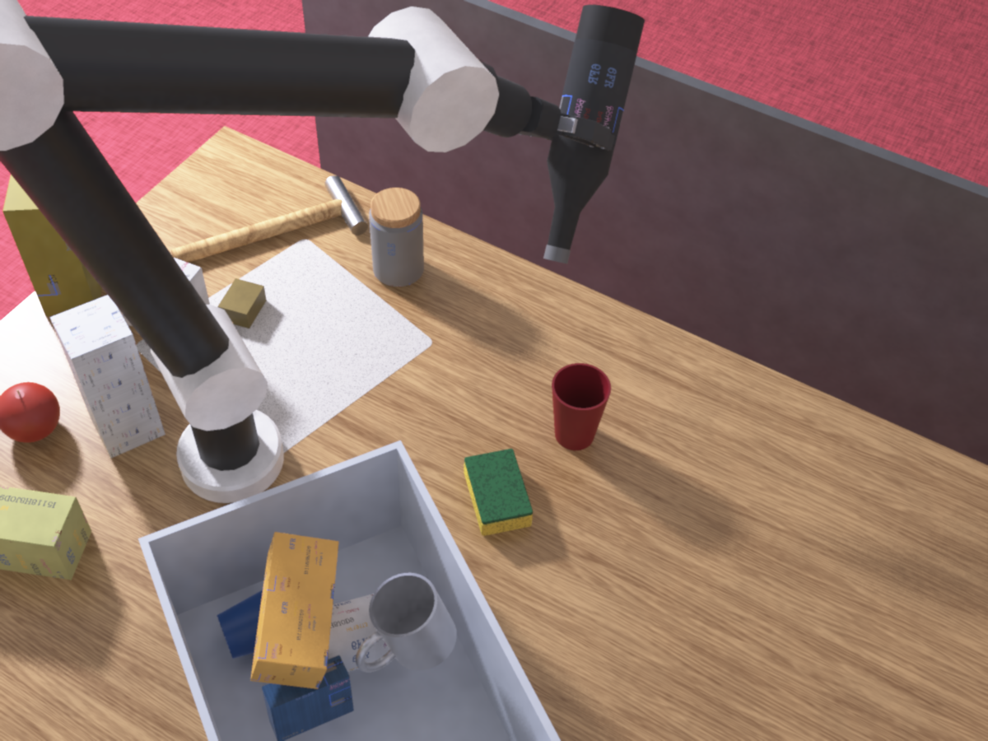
Question: For a two-finger grasp, how wide is the sponge at (497,491)?
Answer: 0.07 m

Question: I'm curious how long the sponge at (497,491) is.
Answer: 0.10 m

